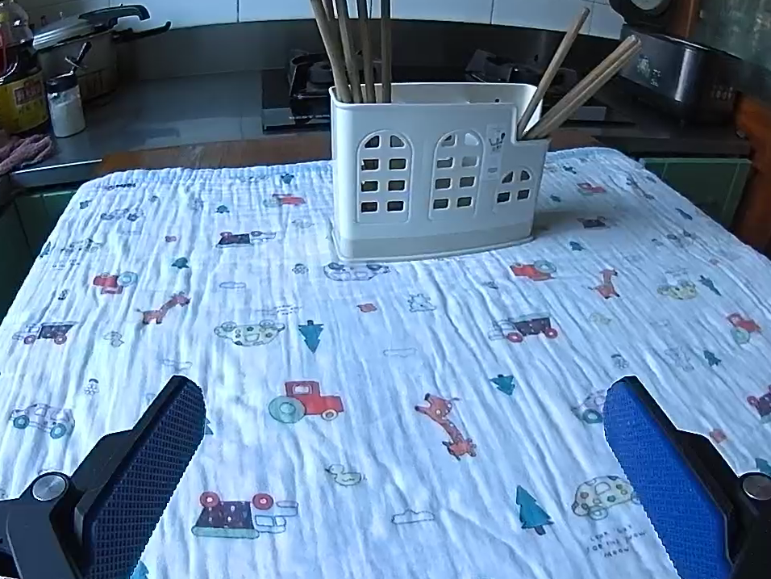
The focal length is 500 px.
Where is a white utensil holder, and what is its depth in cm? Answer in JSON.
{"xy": [432, 172], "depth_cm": 40.8}
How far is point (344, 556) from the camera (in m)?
0.211
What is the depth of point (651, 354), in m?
0.345
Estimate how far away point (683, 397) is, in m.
0.307
